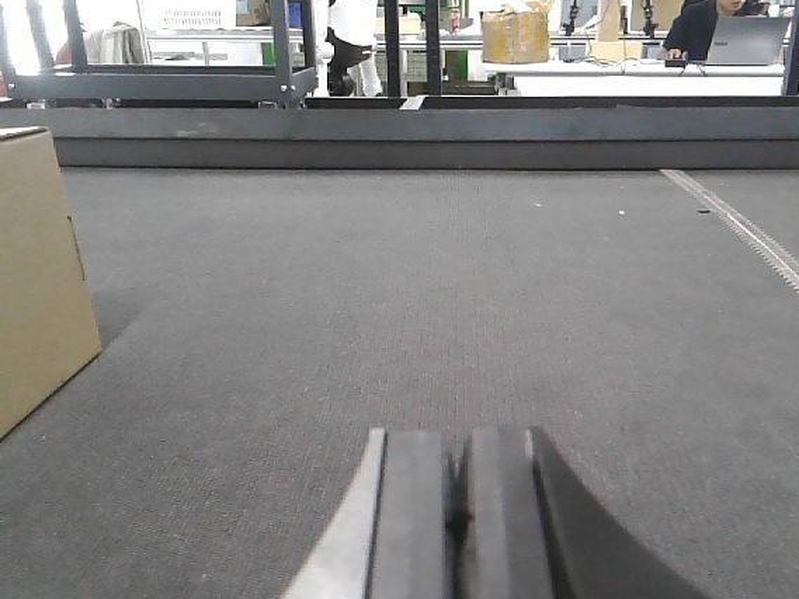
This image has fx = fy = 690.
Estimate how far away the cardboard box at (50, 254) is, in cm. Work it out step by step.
Actual size ≈ 15.8 cm
Edge pixels: (50, 133), (50, 394)
Size in the image = 394 - 133 = 261 px
Distance from the camera = focal length · actual size / size in the image = 690 · 15.8 / 261 = 41.8 cm
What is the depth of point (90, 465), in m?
0.355
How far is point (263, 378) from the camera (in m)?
0.433
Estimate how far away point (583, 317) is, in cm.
51.3
